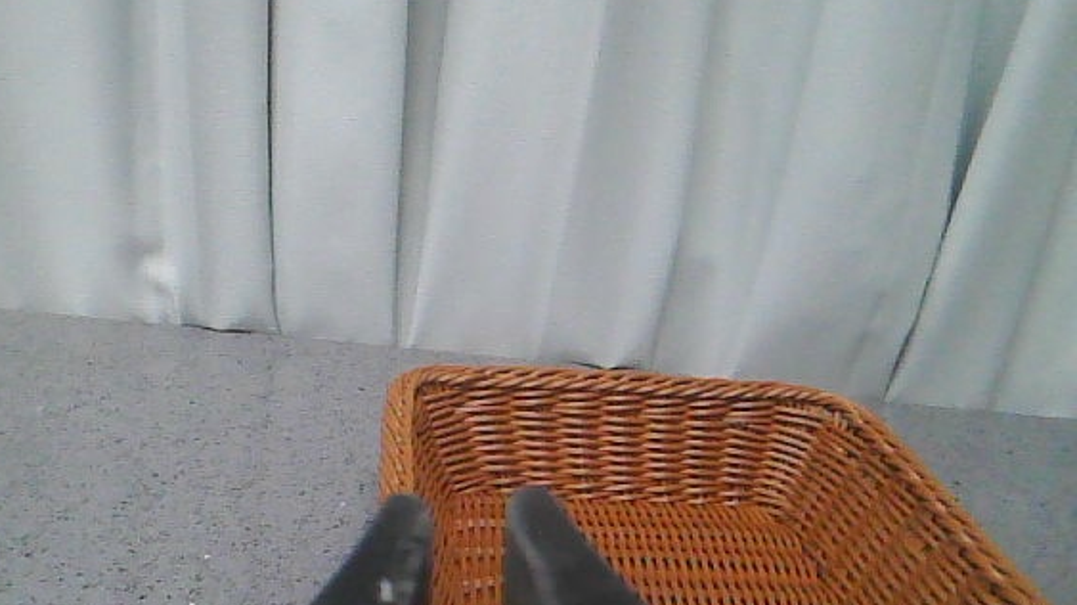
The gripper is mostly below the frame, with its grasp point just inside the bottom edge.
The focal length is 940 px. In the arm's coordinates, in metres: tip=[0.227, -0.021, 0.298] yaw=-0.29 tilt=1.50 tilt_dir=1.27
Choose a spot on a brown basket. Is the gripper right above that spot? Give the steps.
Brown basket: pixel (764, 512)
Spot straight below the gripper: below the picture
Error right in the picture ≈ 0.184 m
Error up in the picture ≈ 0.306 m
Picture right, in the arm's axes = (cos(yaw), sin(yaw)) = (cos(-0.29), sin(-0.29)) = (0.958, -0.286)
Picture up, in the arm's axes = (-sin(yaw), cos(yaw)) = (0.286, 0.958)
Move = error right × picture right + error up × picture up = 0.184 × (0.958, -0.286) + 0.306 × (0.286, 0.958) = (0.264, 0.241) m
Target = tip + move = (0.227, -0.021) + (0.264, 0.241) = (0.491, 0.220) m
Length of the move = √(0.264² + 0.241²) = 0.357 m
Lined up (within 0.02 m)? 0.357 ≥ 0.02, so no
